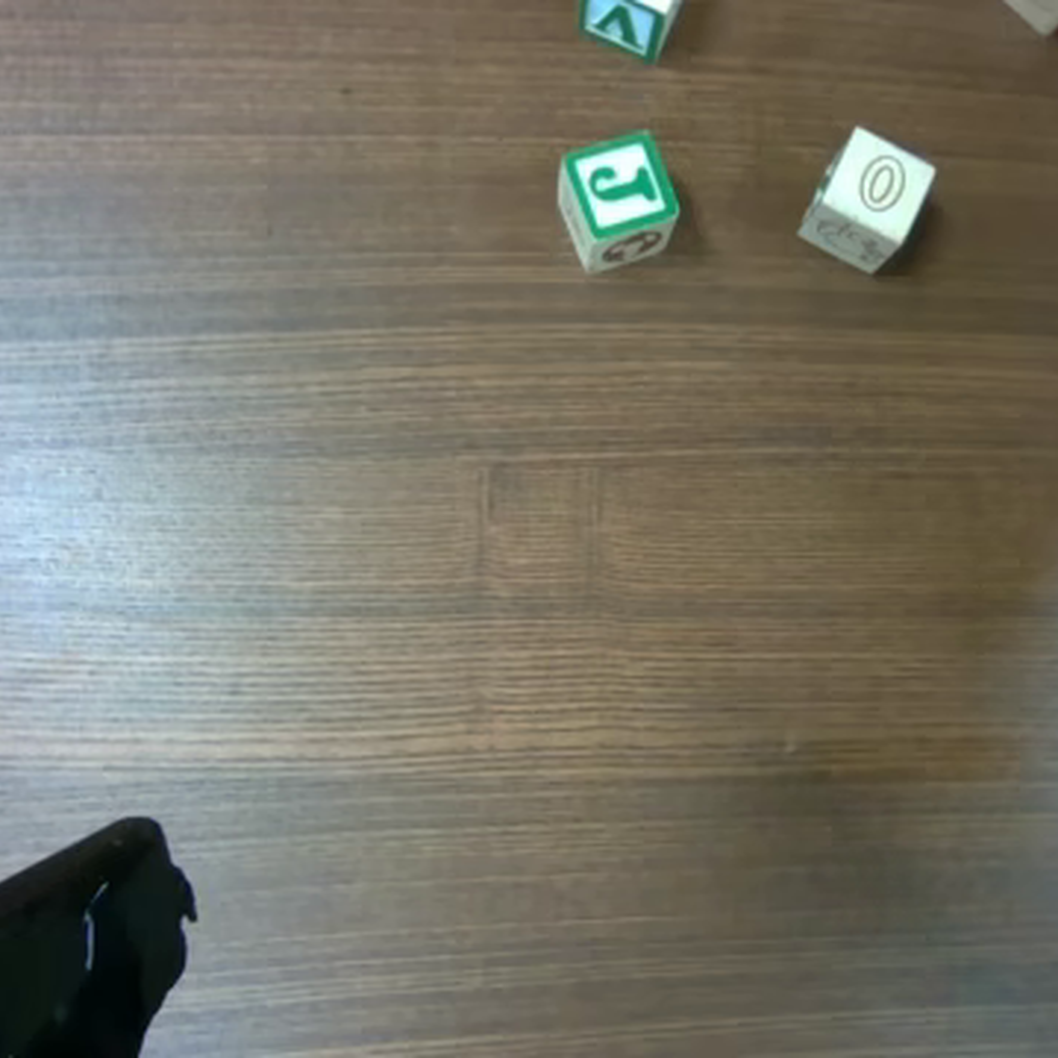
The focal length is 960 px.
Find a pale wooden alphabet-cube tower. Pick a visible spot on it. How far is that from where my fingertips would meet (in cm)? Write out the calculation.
Where the fingertips would meet: at (637, 869), depth ~ 9.5 cm
Pale wooden alphabet-cube tower: at (868, 201), depth ~ 30.6 cm
Ahead = object depth - fingertip depth = 30.6 - 9.5 = 21.1 cm
Right of the fingertips ~ 7.2 cm
Down from the fingertips ~ -14.0 cm
Total distance = sqrt(ahead**2 + right**2 + down**2) = sqrt(21.1**2 + 7.2**2 + (-14.0)**2) = 26.3 cm
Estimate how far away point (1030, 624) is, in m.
0.331
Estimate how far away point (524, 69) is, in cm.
32.8
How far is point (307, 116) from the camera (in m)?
0.317
